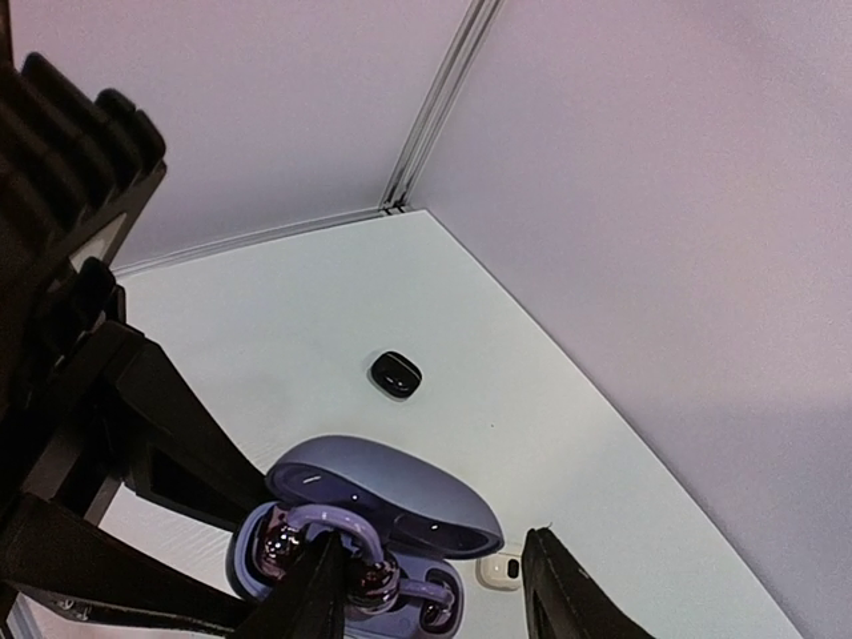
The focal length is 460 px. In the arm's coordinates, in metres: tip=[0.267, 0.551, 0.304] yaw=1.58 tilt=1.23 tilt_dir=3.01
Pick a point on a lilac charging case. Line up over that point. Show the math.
Lilac charging case: pixel (430, 518)
Where the gripper would land: (416, 562)
Gap right in the picture ≈ -0.001 m
Gap up in the picture ≈ 0.008 m
Picture right, in the arm's axes = (cos(yaw), sin(yaw)) = (cos(1.58), sin(1.58)) = (-0.009, 1.000)
Picture up, in the arm's axes = (-sin(yaw), cos(yaw)) = (-1.000, -0.009)
Move = gap right · picture right + gap up · picture up = -0.001 · (-0.009, 1.000) + 0.008 · (-1.000, -0.009) = (-0.008, -0.001) m
Target = tip + move = (0.267, 0.551) + (-0.008, -0.001) = (0.259, 0.550) m
Distance to move = √((-0.008)² + (-0.001)²) = 0.008 m
Already lined up (within 0.02 m)? 0.008 < 0.02, so yes
